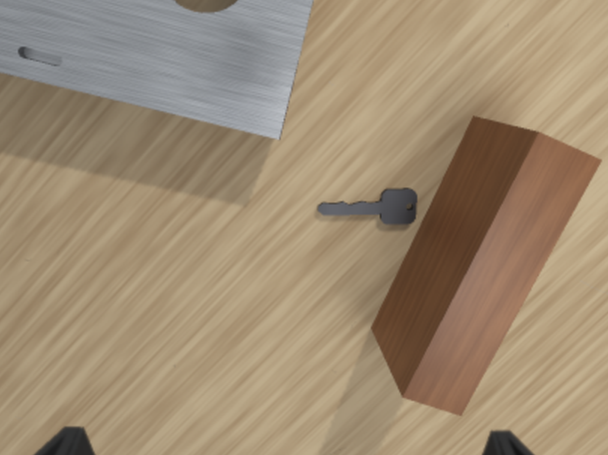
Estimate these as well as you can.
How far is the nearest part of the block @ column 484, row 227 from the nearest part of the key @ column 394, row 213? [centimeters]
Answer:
0.5cm
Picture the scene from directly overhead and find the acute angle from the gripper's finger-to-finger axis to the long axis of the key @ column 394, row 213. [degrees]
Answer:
0°
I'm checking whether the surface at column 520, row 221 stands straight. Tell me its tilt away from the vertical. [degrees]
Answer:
90°
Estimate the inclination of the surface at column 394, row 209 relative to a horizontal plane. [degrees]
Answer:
0°
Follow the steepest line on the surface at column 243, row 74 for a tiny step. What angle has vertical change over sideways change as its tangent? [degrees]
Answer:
0°
